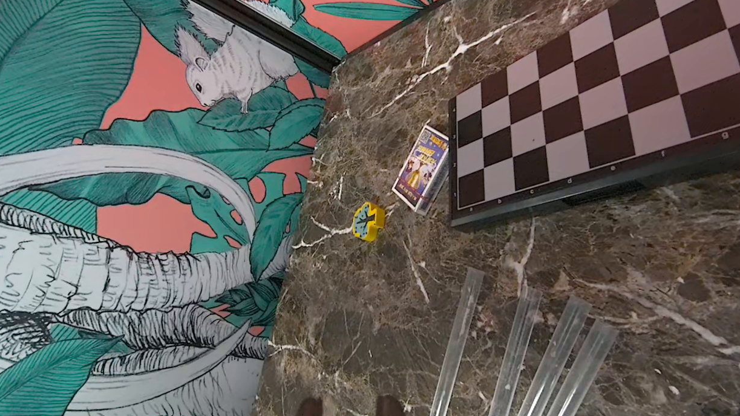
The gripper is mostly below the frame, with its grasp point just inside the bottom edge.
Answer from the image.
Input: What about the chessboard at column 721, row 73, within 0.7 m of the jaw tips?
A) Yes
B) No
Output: A) Yes
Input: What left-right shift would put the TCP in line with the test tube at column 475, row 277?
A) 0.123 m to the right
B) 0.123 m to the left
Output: A) 0.123 m to the right
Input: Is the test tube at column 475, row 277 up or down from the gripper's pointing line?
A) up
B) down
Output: B) down
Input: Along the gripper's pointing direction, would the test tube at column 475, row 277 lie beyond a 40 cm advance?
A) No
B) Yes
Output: A) No
